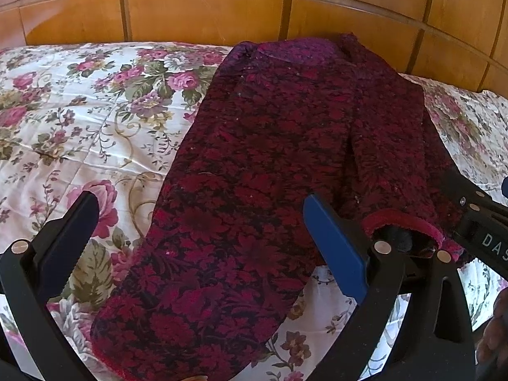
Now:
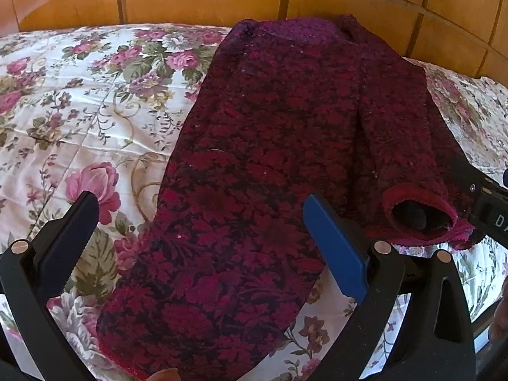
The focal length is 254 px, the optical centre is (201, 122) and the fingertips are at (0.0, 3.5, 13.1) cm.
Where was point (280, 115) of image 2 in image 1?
[272, 139]
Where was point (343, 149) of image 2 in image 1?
[331, 173]
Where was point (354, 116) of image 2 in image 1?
[346, 139]
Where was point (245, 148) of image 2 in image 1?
[235, 171]
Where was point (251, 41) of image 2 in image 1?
[248, 64]
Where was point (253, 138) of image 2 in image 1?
[243, 162]
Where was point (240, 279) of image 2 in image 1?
[222, 295]
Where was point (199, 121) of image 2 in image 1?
[194, 143]
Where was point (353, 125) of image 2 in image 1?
[344, 149]
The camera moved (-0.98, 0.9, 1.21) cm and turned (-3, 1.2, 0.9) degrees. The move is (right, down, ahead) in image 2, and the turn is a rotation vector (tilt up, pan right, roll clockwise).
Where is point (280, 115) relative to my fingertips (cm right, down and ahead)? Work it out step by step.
Same point in image 1: (272, 139)
Lens distortion: small
Corrected for the turn = (272, 139) rotated by (3, -1.2, -0.9) degrees = (266, 125)
Parallax in x = 266 - 280 = -14 px
Pixels from centre = 266 - 201 = 65 px
Depth = (focal length · move right - pixels from centre · move ahead) / parallax = (254 · (-0.98) - 65 · 1.21) / (-14) = (-248.92 - 78.65) / (-14) = -327.57 / (-14) = 23.4 cm
Right of the camera ≈ 7.5 cm
Down from the camera ≈ -0.7 cm
Offset = (right, down, depth) - fingertips = (7.5, -0.7, 23.4) - (0.0, 3.5, 13.1) = (7.5, -4.2, 10.3) cm
Would closing now pinch that exact spot? no
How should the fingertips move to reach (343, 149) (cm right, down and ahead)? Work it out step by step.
Same point in image 1: (331, 173)
Lens distortion: too large to triangulate
Depth by eye ≈ 19.4 cm
Right of the camera ≈ 12.3 cm
Down from the camera ≈ 2.4 cm
Offset = (right, down, depth) - fingertips = (12.3, 2.4, 19.4) - (0.0, 3.5, 13.1) = (12.3, -1.1, 6.3) cm
Would closing now pinch that exact spot? no
